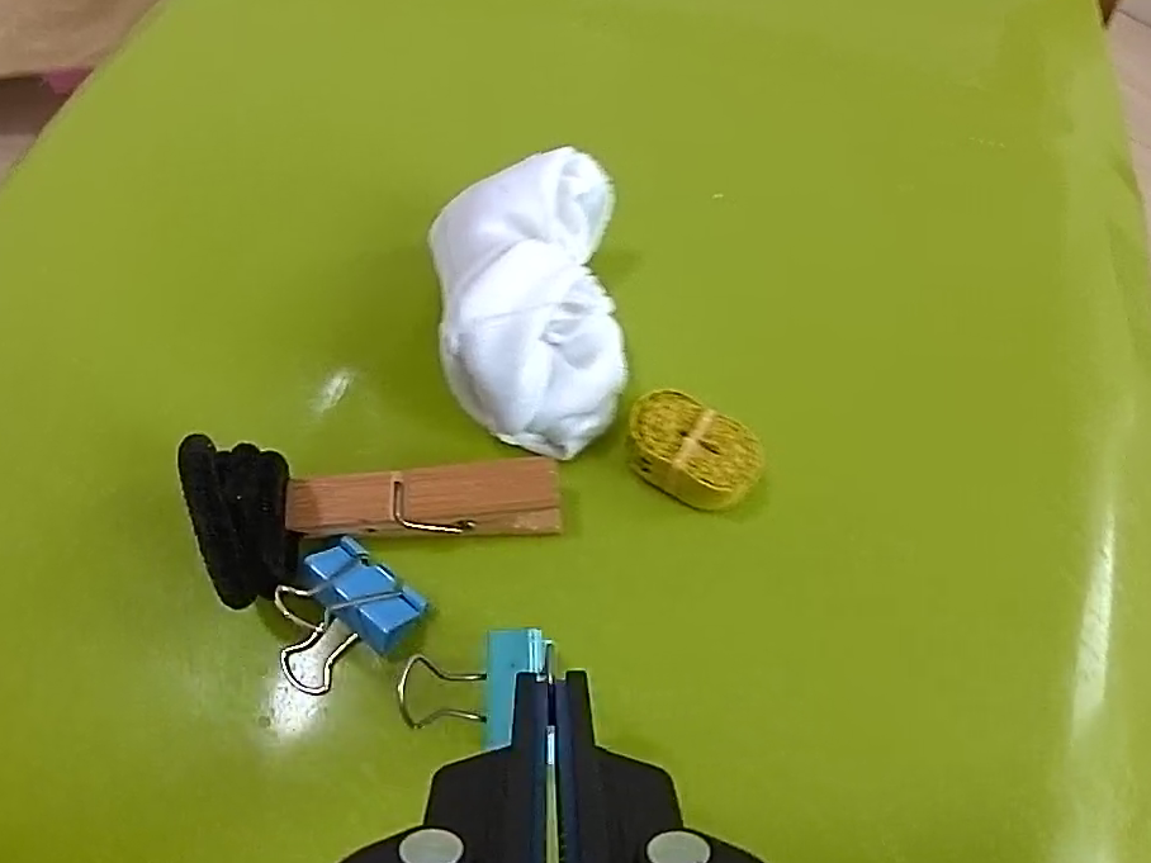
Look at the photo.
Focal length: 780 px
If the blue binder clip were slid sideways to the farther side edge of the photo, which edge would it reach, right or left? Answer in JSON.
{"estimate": "right"}
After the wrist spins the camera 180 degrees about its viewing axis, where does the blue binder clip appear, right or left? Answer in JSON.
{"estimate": "right"}
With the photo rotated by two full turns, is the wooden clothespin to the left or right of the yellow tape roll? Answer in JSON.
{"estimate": "left"}
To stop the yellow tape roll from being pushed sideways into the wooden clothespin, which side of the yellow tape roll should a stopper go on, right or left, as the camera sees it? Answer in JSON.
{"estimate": "left"}
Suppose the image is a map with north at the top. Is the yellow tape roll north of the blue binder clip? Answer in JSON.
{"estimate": "yes"}
